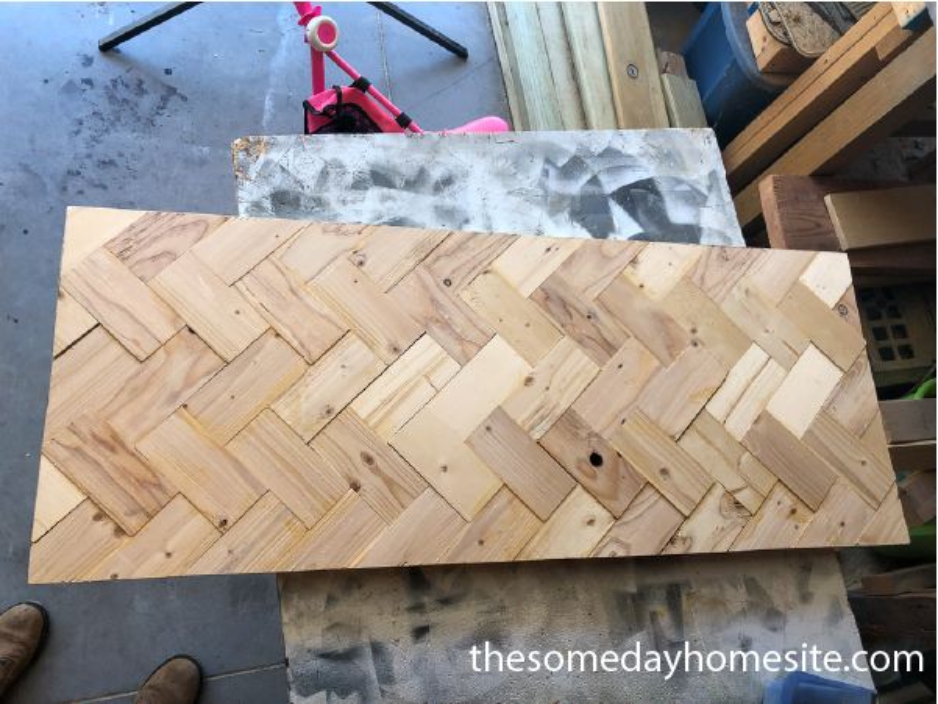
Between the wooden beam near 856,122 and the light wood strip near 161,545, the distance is 144 cm.
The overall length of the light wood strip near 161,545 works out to 18 cm.
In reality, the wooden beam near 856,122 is 9 cm wide.
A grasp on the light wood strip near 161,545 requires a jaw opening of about 8 cm.
